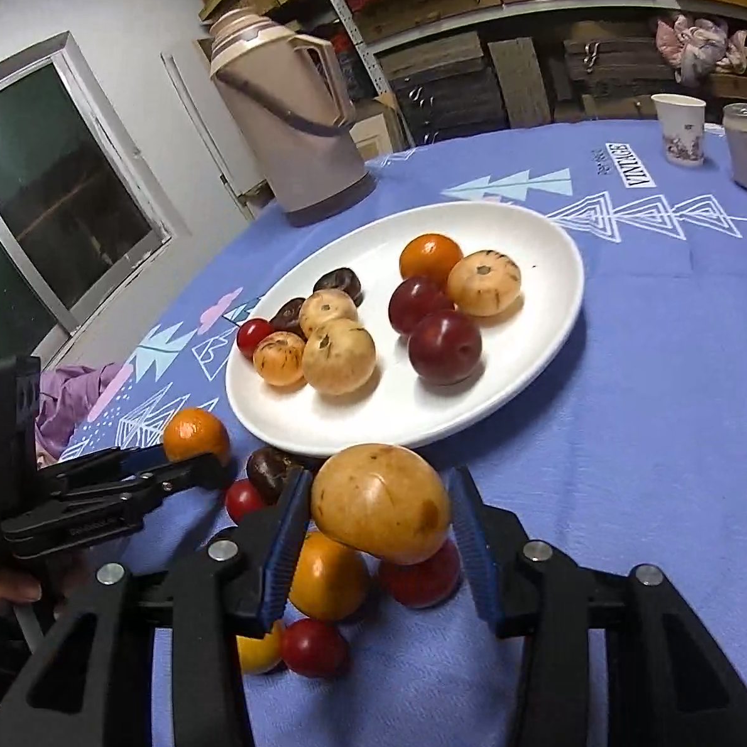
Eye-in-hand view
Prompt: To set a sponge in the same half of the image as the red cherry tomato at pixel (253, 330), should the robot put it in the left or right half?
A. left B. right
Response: A.

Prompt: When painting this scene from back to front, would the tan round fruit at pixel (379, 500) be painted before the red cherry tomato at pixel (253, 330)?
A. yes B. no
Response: B.

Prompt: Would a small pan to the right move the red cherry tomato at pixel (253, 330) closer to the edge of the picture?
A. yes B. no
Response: A.

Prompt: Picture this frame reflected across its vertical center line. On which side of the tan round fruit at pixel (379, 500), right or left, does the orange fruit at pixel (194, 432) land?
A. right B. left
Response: A.

